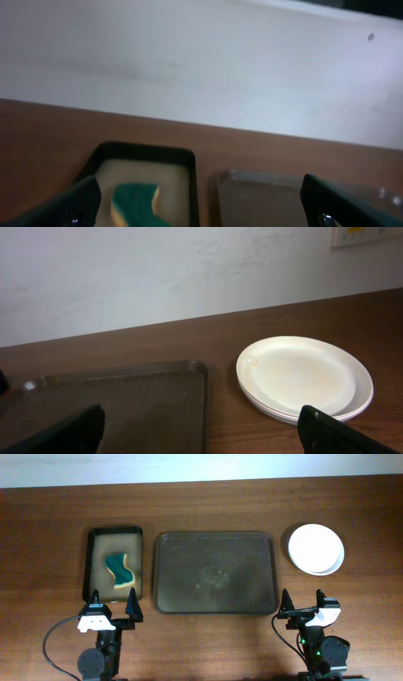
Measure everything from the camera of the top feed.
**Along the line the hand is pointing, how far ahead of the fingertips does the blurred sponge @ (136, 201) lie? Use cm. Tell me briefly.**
13.6 cm along the approach axis.

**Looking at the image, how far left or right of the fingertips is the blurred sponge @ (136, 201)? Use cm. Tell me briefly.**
Close to 9.4 cm to the left.

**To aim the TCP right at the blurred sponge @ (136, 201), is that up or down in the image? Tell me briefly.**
Down from the camera's view.

